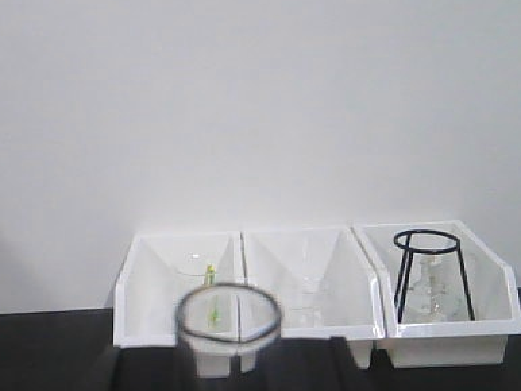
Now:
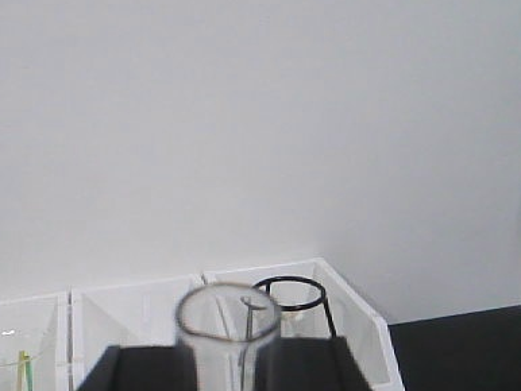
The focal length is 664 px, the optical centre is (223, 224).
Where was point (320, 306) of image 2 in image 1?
[455, 254]
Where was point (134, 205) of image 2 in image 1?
[299, 162]
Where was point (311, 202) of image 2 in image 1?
[452, 170]
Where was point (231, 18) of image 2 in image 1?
[394, 7]
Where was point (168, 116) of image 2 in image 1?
[333, 89]
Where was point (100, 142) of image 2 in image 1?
[276, 108]
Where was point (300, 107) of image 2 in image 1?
[449, 85]
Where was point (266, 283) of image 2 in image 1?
[407, 234]
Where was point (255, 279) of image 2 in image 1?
[396, 231]
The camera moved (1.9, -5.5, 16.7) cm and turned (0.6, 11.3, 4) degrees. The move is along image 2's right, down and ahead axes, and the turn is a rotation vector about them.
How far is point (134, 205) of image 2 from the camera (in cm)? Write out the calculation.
In image 1: (299, 162)
Lens distortion: small
Without the rotation = (299, 162) rotated by (-0.6, -11.3, -4) degrees = (163, 169)
Disparity in y = 169 − 205 = -36 px
Pixels from centre = 169 − 224 = -55 px
Depth = (focal length × move down − pixels from centre × move ahead) ÷ disparity = (664 × (-5.5) − (-55) × 16.7) ÷ (-36) = (-3652 − (-918.5)) ÷ (-36) = -2733.5 ÷ (-36) = 75.9 cm
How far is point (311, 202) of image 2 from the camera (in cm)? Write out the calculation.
In image 1: (452, 170)
Lens distortion: small
Without the rotation = (452, 170) rotated by (-0.6, -11.3, -4) degrees = (309, 169)
Disparity in y = 169 − 202 = -33 px
Pixels from centre = 169 − 224 = -55 px
Depth = (focal length × move down − pixels from centre × move ahead) ÷ disparity = (664 × (-5.5) − (-55) × 16.7) ÷ (-33) = (-3652 − (-918.5)) ÷ (-33) = -2733.5 ÷ (-33) = 82.8 cm
